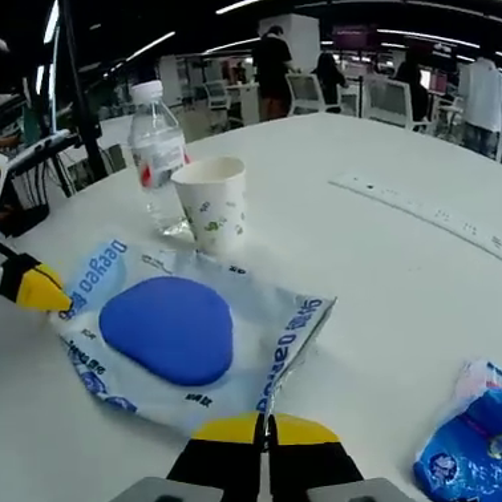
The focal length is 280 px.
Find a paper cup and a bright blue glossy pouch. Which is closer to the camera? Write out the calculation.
Paper cup: pixel (210, 185), depth ≈ 21.8 cm
Bright blue glossy pouch: pixel (469, 450), depth ≈ 11.0 cm
Comparison: 11.0 < 21.8
Answer: bright blue glossy pouch
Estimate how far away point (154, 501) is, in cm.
5.0
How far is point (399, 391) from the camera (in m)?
0.158
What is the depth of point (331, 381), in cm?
16.9
